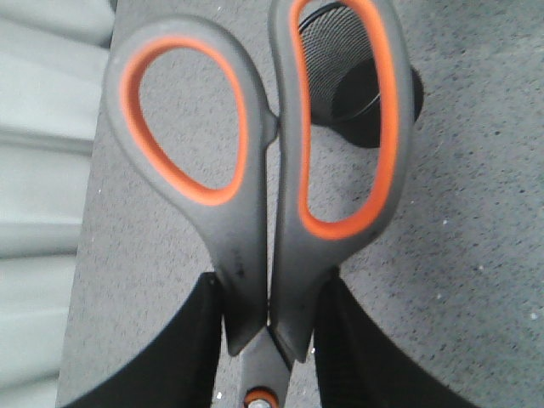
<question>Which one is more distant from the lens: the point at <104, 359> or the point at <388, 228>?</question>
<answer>the point at <104, 359></answer>
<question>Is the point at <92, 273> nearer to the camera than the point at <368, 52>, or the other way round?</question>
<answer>the point at <368, 52></answer>
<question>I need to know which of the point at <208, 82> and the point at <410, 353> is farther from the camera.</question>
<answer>the point at <208, 82></answer>
